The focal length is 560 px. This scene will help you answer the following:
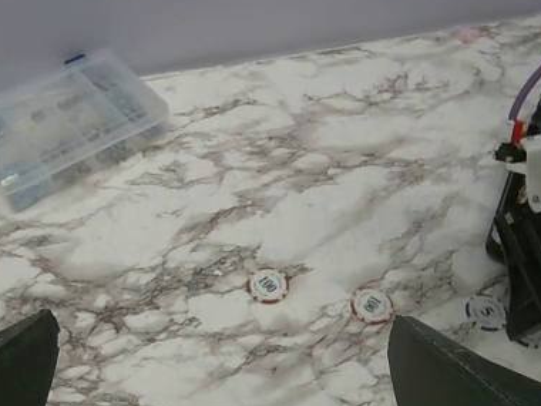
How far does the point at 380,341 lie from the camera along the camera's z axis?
0.50m

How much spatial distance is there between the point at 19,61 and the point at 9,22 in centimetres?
4.9

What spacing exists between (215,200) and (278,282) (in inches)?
4.76

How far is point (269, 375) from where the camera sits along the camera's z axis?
47.1cm

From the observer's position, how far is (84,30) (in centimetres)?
65.1

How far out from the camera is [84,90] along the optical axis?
2.132ft

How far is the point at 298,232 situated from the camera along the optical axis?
0.58 metres

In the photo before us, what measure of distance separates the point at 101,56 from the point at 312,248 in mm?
345

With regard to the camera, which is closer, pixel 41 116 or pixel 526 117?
pixel 41 116

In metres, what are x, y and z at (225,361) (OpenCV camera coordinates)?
(-0.039, 0.138, 0.476)

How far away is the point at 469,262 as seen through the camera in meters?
0.57

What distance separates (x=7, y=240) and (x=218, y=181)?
0.22 meters

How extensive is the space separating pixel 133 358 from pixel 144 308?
0.05 metres

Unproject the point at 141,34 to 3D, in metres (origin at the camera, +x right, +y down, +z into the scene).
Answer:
(-0.155, -0.199, 0.682)

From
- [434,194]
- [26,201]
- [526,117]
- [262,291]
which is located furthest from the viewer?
[526,117]

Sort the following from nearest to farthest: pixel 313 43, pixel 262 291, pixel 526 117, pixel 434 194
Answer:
pixel 262 291
pixel 434 194
pixel 526 117
pixel 313 43

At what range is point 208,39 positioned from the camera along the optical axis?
720 millimetres

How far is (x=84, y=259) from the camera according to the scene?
53.3 centimetres

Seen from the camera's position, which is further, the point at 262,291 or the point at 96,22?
the point at 96,22

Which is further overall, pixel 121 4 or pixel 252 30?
pixel 252 30

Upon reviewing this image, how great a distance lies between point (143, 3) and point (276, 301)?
37.8cm

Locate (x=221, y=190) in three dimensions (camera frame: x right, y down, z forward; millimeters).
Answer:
(-53, -13, 606)

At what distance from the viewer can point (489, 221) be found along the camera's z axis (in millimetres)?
607
